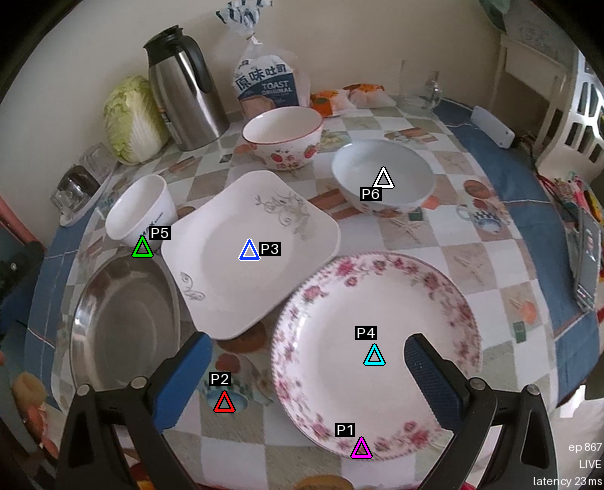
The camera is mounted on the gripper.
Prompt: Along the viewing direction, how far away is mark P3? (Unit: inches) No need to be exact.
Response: The depth is 10 in.

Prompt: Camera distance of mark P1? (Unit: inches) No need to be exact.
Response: Somewhere near 5 in.

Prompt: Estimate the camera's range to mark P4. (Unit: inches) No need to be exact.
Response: Roughly 7 in.

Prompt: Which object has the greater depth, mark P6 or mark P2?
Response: Mark P6, it's more distant.

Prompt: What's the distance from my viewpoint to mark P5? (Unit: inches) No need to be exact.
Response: Maybe 10 in.

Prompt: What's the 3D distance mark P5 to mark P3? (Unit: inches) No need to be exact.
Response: approx 6 in

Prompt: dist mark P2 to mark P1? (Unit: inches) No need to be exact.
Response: Looks like 5 in.

